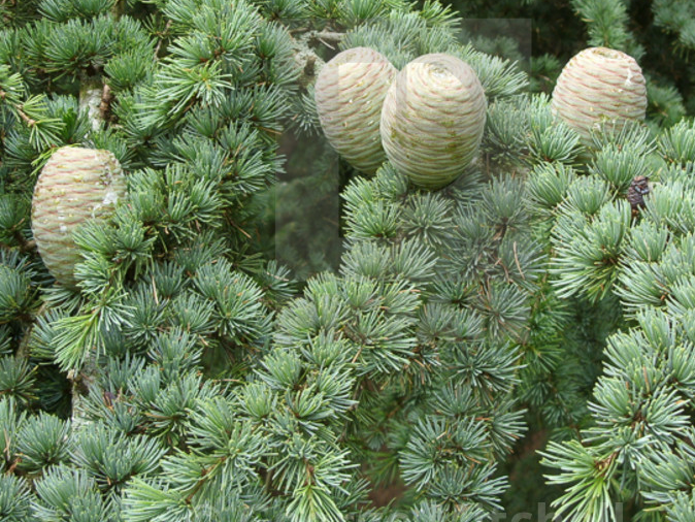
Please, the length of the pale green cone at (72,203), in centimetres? Approximately 8.0 cm.
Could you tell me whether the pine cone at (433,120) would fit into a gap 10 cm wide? Yes.
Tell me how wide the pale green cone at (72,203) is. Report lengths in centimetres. Approximately 4.8 cm.
